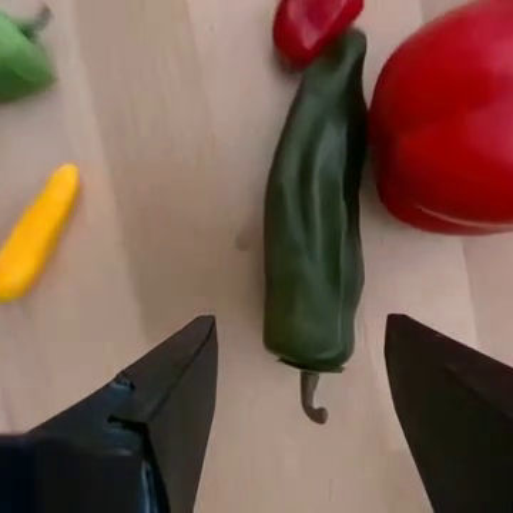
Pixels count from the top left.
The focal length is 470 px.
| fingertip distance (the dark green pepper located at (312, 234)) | 6 cm |
